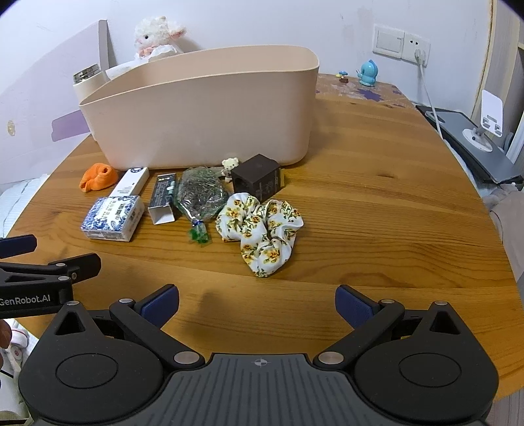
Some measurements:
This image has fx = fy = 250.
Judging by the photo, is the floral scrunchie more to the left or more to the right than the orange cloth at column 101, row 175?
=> Right.
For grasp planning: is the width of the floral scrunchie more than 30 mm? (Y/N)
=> Y.
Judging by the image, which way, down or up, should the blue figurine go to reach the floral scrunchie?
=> Down.
